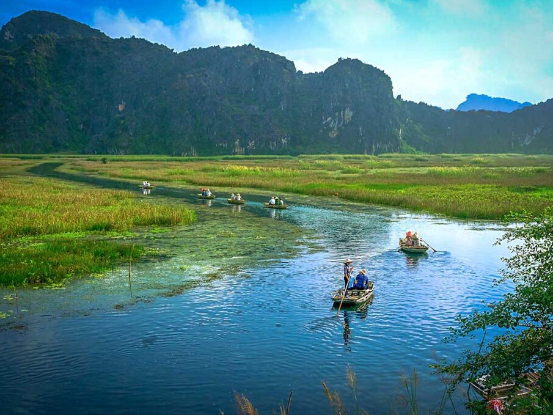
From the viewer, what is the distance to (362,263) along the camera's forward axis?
29.4 m

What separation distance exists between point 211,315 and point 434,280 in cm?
1278

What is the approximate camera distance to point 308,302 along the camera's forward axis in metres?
21.6

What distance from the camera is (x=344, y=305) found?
20834 millimetres

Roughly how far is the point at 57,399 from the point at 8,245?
816 inches

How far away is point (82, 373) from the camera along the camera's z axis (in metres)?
14.6

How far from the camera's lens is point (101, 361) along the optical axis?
15.4 meters

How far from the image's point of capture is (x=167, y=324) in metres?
18.7

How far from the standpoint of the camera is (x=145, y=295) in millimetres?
22284

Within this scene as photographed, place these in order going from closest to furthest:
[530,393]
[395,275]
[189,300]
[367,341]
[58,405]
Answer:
[530,393]
[58,405]
[367,341]
[189,300]
[395,275]

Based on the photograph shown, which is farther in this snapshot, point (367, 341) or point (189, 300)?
point (189, 300)

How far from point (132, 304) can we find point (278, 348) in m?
7.75

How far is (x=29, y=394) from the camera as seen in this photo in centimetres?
1329

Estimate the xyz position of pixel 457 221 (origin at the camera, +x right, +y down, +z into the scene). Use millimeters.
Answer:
(17647, 1371, 46346)

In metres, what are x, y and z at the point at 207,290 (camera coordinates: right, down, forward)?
(-3.39, 4.08, 23.30)

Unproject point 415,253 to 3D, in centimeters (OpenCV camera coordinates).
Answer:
(941, 310, 3216)

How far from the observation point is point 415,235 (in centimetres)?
3244

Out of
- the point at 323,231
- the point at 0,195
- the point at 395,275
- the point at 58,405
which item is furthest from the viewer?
the point at 0,195

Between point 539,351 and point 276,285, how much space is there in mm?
14613

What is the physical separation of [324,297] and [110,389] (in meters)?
11.2

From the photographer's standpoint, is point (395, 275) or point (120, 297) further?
point (395, 275)

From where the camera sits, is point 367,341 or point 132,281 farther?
point 132,281

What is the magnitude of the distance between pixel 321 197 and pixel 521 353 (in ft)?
186
